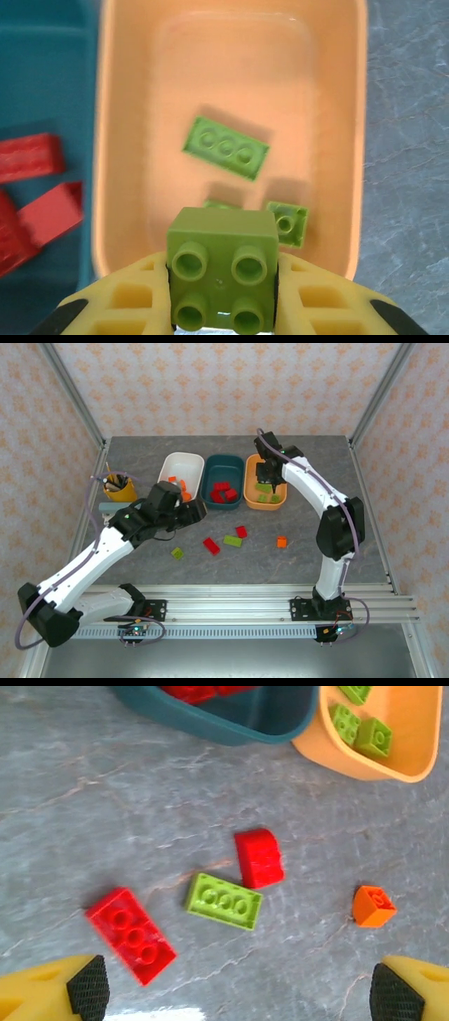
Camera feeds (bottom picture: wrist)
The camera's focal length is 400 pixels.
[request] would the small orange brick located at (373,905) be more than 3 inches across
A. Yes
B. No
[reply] B
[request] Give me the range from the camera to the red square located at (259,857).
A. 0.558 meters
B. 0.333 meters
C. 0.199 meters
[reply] B
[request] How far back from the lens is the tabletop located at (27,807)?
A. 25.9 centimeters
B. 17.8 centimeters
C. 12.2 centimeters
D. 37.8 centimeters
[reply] A
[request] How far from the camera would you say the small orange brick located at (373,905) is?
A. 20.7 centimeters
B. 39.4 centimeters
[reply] B
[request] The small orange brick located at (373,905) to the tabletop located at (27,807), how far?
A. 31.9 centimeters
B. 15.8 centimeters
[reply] A
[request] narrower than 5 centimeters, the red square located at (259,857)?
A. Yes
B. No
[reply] A
